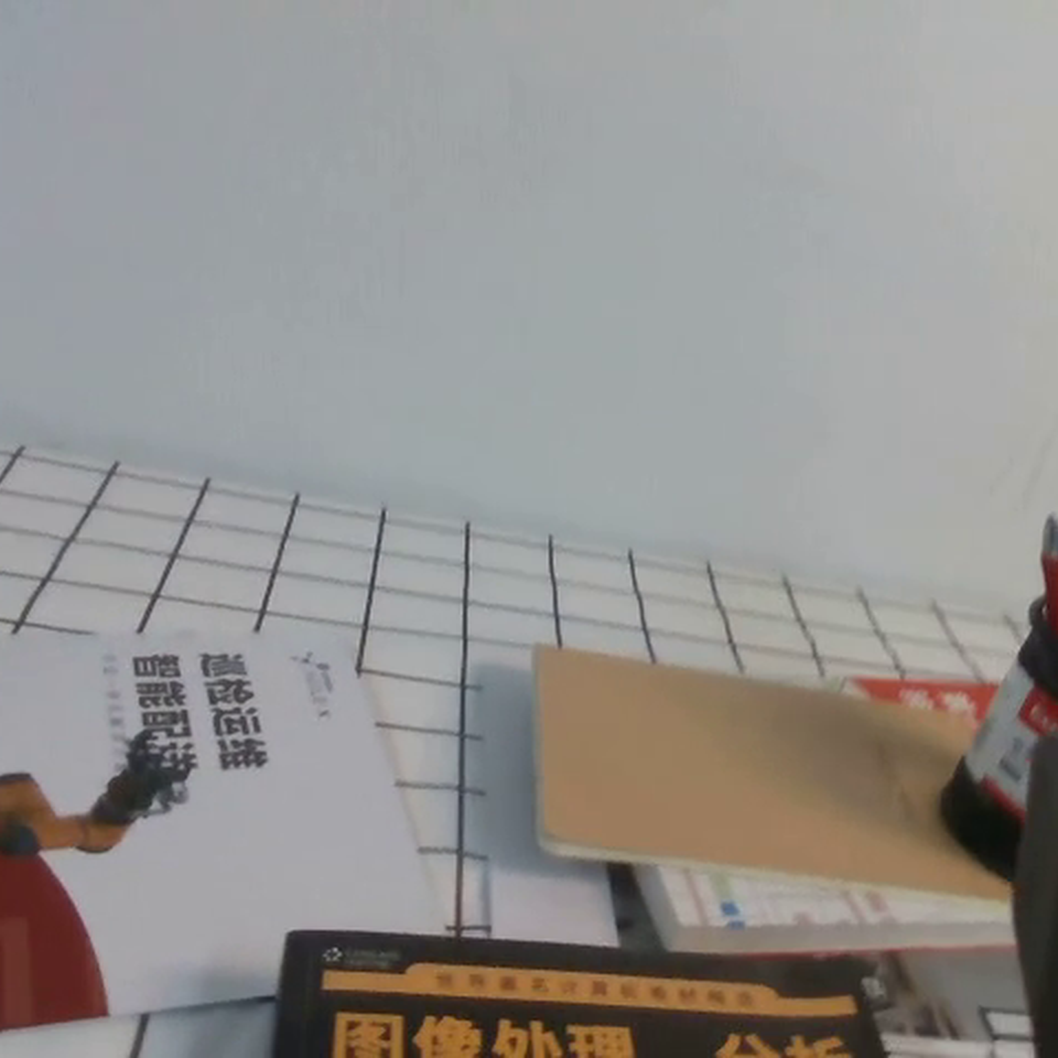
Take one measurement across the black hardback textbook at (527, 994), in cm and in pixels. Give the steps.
Actual size ≈ 18.7 cm
Endpoints: (281, 994), (862, 994)
Size in the image = 862 - 281 = 581 px
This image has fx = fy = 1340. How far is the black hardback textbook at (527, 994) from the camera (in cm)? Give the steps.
Distance from the camera = focal length * actual size / size in the image = 1340 * 18.7 / 581 = 43.1 cm
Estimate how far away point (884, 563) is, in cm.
80.0
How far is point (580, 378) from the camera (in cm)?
73.7
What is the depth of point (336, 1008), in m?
0.398
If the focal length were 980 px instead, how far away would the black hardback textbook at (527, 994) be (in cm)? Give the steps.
Distance from the camera = focal length * actual size / size in the image = 980 * 18.7 / 581 = 31.5 cm
